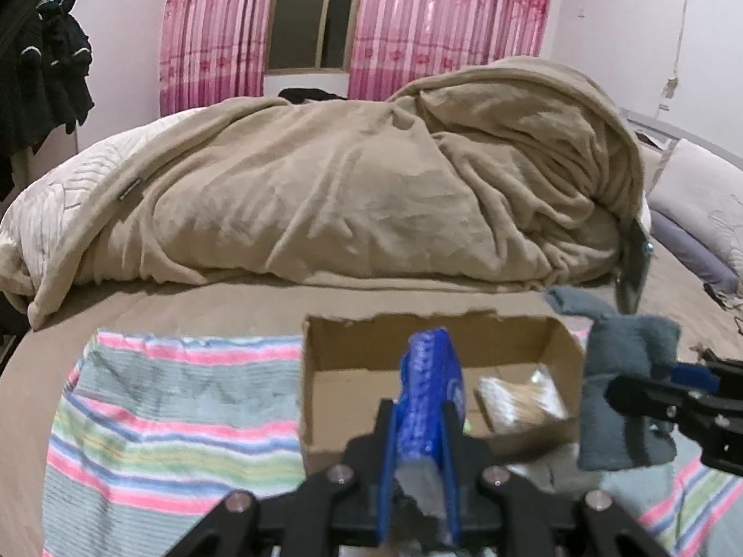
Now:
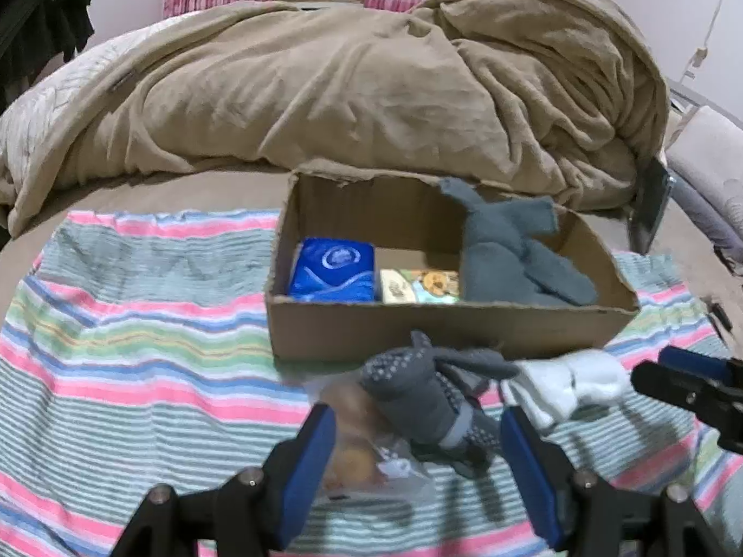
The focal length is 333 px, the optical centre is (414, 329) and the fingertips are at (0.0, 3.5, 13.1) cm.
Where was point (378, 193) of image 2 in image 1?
[379, 328]
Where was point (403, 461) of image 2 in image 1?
out of view
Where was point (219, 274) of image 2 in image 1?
[247, 399]
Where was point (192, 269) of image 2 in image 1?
[222, 393]
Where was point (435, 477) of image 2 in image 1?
out of view
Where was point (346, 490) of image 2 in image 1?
out of view
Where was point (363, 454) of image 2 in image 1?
[385, 555]
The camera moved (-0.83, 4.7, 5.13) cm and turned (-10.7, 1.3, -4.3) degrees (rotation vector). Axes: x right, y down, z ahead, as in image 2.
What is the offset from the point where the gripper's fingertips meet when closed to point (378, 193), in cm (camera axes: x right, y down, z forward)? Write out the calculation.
Match in image 1: (379, 328)
Lens distortion: too large to triangulate
Depth ≈ 23.9 cm
Right of the camera ≈ -2.8 cm
Down from the camera ≈ -10.5 cm
Offset = (right, down, depth) - fingertips = (-2.8, -10.5, 23.9) - (0.0, 3.5, 13.1) = (-2.8, -14.0, 10.8) cm
If I closed now, would that point be between the fingertips? no
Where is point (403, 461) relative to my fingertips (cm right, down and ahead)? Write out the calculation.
Match in image 1: out of view, so can't triangulate
Depth ≈ 13.0 cm
Right of the camera ≈ -0.5 cm
Down from the camera ≈ 5.4 cm
Offset = (right, down, depth) - fingertips = (-0.5, 5.4, 13.0) - (0.0, 3.5, 13.1) = (-0.5, 1.9, -0.1) cm
If I closed now, would that point be between the fingertips? no
